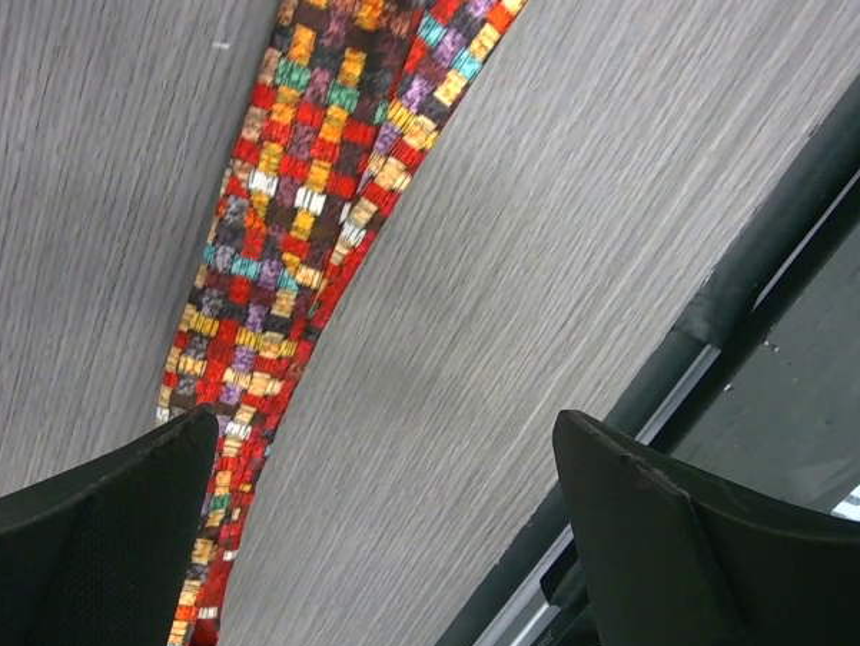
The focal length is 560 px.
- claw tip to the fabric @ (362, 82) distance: 88 mm
